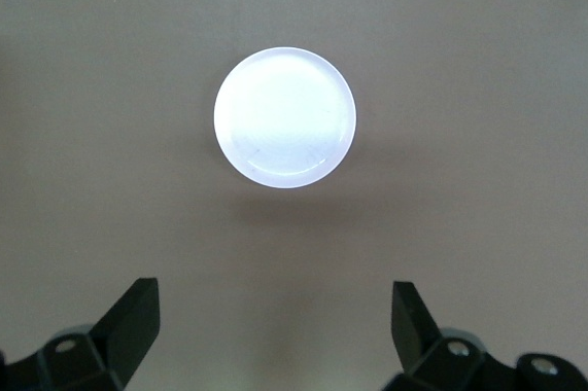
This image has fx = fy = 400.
the white plate located at (285,107) fingertip range (centimeters): 38.6
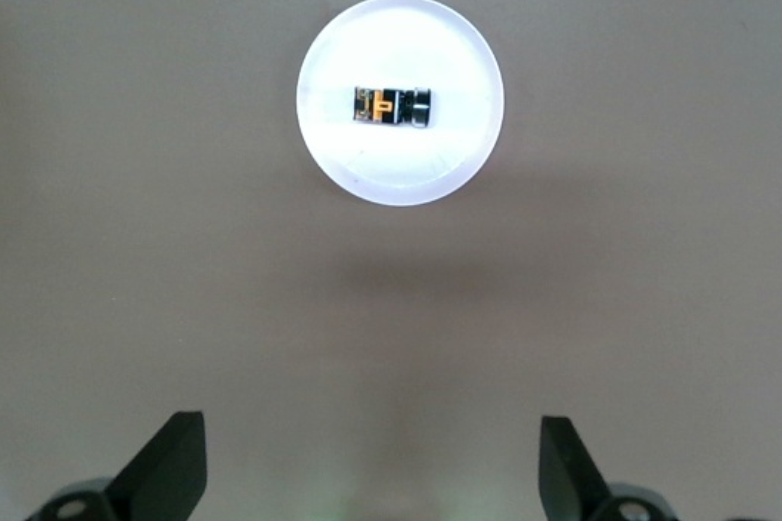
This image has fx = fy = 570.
the white plate located at (390,42) fingertip range (centimeters): 41.1
